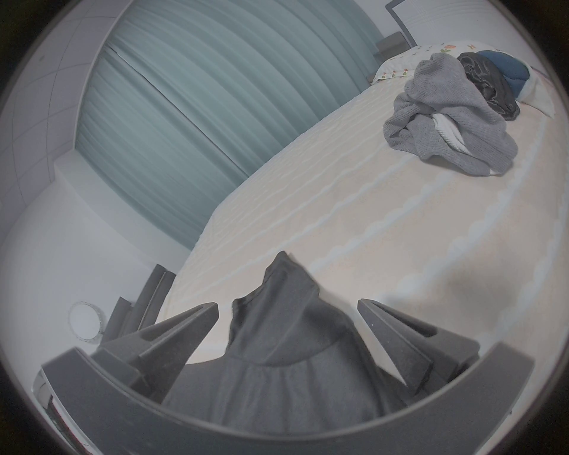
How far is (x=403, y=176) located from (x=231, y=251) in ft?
1.390

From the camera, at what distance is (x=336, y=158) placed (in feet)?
1.122

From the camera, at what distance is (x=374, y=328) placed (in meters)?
0.066

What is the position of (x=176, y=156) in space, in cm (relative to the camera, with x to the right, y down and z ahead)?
(-111.5, -73.1, 129.6)

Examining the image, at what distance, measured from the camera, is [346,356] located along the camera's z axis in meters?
0.096

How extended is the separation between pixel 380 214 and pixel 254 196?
525 mm

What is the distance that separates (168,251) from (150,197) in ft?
2.802

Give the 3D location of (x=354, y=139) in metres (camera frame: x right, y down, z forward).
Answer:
(0.181, -0.226, 0.342)

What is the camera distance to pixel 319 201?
281 mm

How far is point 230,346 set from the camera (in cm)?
17.7

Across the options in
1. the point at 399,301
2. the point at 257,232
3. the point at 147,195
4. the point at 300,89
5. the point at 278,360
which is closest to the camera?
the point at 399,301

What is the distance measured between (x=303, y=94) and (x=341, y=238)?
1.255 meters

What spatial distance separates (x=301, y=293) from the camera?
0.566ft

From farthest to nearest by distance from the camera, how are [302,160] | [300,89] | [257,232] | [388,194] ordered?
[300,89] > [302,160] > [257,232] > [388,194]

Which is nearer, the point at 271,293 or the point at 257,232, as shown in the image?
the point at 271,293

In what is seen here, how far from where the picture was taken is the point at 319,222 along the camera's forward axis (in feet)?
0.802

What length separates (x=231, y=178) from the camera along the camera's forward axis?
4.638ft

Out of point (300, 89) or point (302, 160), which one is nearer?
point (302, 160)

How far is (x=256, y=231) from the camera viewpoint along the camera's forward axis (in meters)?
0.382

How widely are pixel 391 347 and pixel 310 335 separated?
0.292 ft

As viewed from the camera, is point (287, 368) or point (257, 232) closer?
point (287, 368)

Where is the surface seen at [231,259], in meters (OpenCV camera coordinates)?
(-0.137, 0.083, 0.383)

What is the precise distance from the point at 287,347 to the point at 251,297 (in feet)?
0.366
